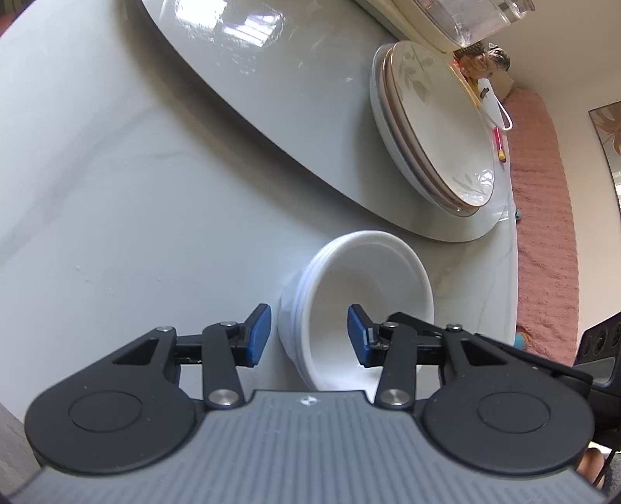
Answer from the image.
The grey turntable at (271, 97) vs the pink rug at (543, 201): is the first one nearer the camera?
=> yep
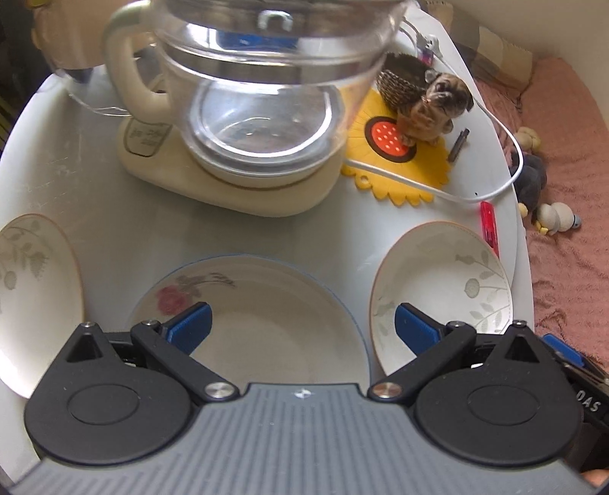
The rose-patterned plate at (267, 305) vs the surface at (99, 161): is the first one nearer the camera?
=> yep
